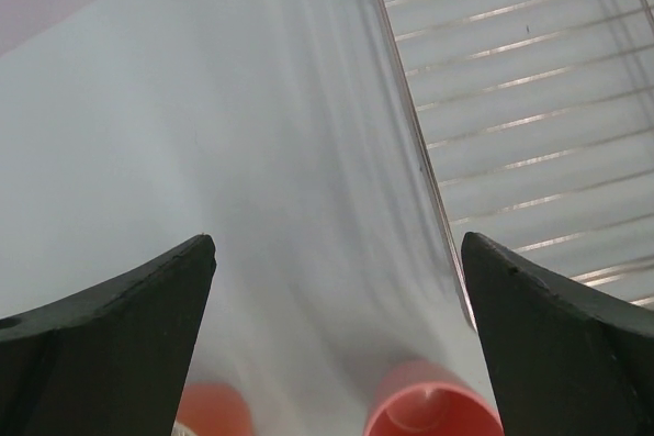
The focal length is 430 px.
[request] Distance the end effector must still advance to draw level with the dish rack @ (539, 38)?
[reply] 9.1in
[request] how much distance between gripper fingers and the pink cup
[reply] 8.6in
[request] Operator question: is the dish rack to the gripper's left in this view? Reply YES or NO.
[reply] NO
